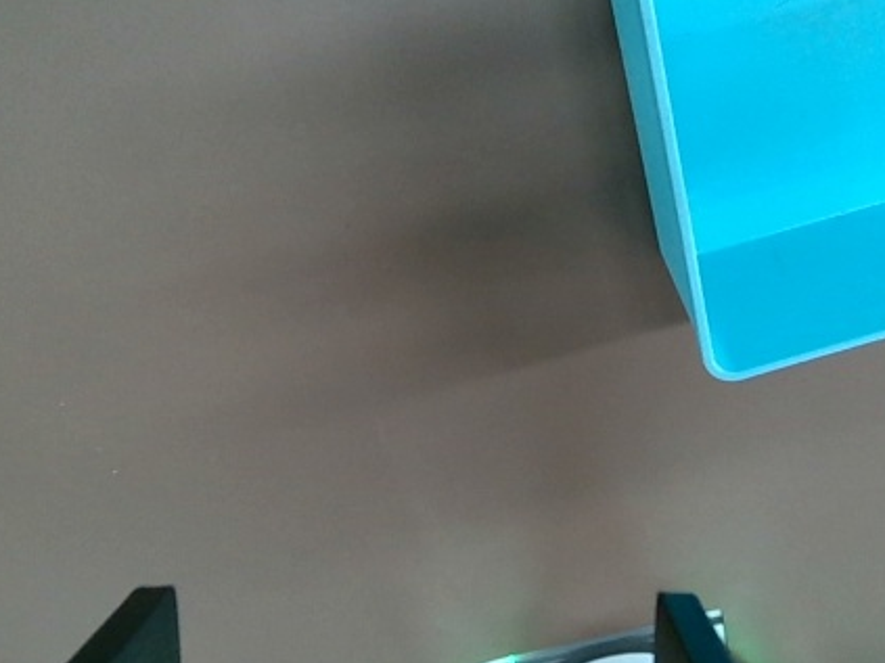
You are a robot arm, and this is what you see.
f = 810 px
Q1. Robot, how far up or down in your own frame do you need to shift to line up with the turquoise bin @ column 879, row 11?
A. 17.7 cm down
B. 17.7 cm up
A1. B

Q2. Where does the turquoise bin sit, left or right, with respect to the gripper?
A. right
B. left
A2. A

Q3. How far is the turquoise bin in front of your fingers, counting only the gripper's forward direction?
A. 46.2 cm
B. 11.2 cm
C. 22.8 cm
D. 5.5 cm
A3. C

